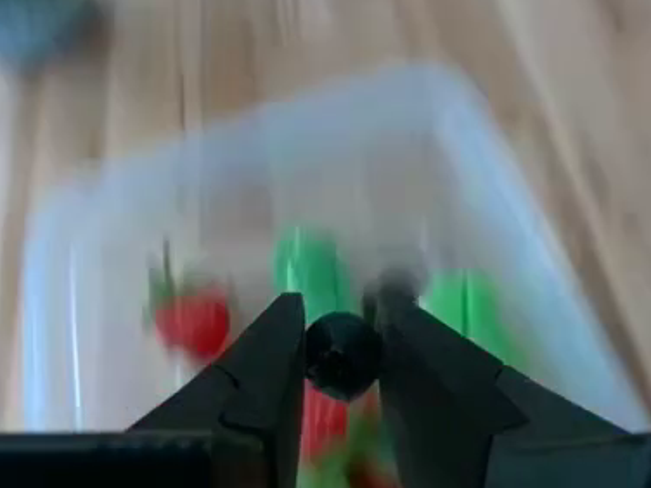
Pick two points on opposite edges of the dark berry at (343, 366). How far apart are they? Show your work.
Physical size ≈ 1.5 cm
Edge pixels: (343, 312), (343, 400)
Apparent size = 400 - 312 = 88 px
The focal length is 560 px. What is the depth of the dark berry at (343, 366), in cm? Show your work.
Depth = focal length × physical size / apparent size = 560 × 1.5 / 88 = 9.5 cm
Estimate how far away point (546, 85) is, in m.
0.27
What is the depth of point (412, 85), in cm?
28.3
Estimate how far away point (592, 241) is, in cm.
22.9
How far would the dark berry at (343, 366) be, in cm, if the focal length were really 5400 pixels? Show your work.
Depth = focal length × physical size / apparent size = 5400 × 1.5 / 88 = 92.0 cm
